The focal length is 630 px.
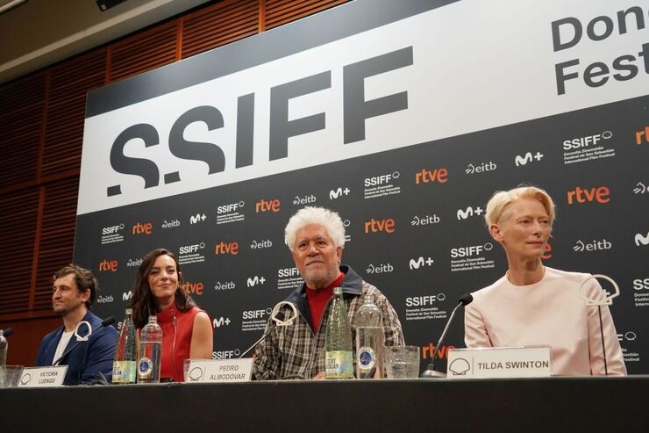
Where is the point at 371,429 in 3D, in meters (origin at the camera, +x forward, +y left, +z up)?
(1.32, -0.10, -0.44)

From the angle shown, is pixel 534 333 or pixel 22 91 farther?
pixel 22 91

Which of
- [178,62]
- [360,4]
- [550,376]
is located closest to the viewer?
[550,376]

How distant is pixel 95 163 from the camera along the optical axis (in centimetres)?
467

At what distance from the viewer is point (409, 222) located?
3.26m

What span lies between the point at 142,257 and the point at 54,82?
228 cm

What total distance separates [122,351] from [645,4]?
2599 millimetres

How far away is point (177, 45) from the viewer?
488 centimetres

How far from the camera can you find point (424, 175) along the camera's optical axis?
128 inches

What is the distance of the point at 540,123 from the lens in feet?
9.72

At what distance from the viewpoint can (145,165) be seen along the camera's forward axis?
4406 mm

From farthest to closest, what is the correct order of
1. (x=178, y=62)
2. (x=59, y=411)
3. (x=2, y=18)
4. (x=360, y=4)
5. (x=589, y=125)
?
(x=2, y=18), (x=178, y=62), (x=360, y=4), (x=589, y=125), (x=59, y=411)

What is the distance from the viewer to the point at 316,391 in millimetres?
1395

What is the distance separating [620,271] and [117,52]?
424cm

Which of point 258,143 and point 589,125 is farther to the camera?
point 258,143

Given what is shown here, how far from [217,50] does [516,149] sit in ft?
7.37

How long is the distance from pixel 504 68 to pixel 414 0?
0.72m

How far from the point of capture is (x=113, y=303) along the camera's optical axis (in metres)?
4.29

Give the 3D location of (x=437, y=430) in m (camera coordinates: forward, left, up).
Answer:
(1.25, -0.22, -0.42)

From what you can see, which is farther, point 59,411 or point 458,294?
point 458,294

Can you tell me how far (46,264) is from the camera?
5.18 m

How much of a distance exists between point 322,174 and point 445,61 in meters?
0.92

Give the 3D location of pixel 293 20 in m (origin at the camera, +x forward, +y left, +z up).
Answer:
(4.35, 0.21, 1.35)
